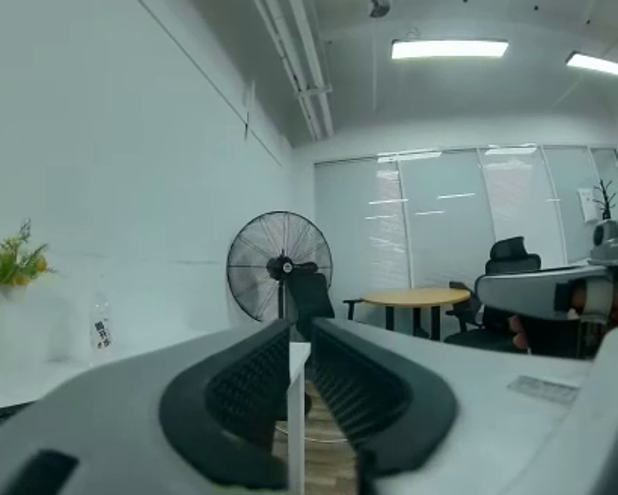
<question>Depth to point (392,193), please. Round it. Spell it out.</question>
<answer>Eight feet.</answer>
<question>From this vantage point, how far off is point (232,264)? Round it. Spell it out.</question>
<answer>Four feet.</answer>
<question>For the log: distance between point (276,295) and point (323,85)? Round it. Spell it out.</question>
<answer>Six feet.</answer>
<question>What is the depth value of point (258,30)? Round it. Spell it out.</question>
<answer>Five feet.</answer>
<question>Along the optical axis, what's the offset from point (276,295) to point (339,240)? Round it. Spell it out.</question>
<answer>Three feet.</answer>
<question>In this picture, how far from the camera is point (282,248)? Round it. Spell it out.</question>
<answer>Five feet.</answer>
<question>What's the distance to point (323,85) from the camera position? Round it. Spell it out.</question>
<answer>Six feet.</answer>
